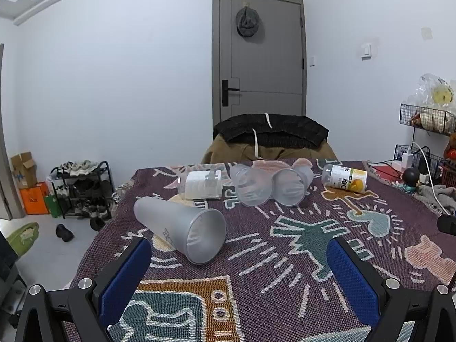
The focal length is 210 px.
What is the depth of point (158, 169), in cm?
60.7
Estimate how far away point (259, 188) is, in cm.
47.1
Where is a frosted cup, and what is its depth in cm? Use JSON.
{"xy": [252, 183], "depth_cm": 47.4}
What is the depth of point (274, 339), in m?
0.181
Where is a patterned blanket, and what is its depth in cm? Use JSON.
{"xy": [265, 313], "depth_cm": 21.7}
